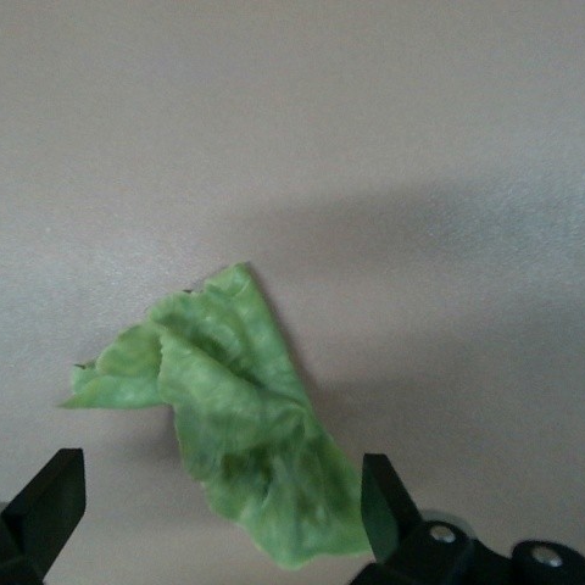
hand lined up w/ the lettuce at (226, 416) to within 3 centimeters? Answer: yes
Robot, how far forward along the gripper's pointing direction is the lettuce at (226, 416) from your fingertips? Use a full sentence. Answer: In the gripper's forward direction, the gap from the tips to the lettuce at (226, 416) measures 0.8 centimeters.
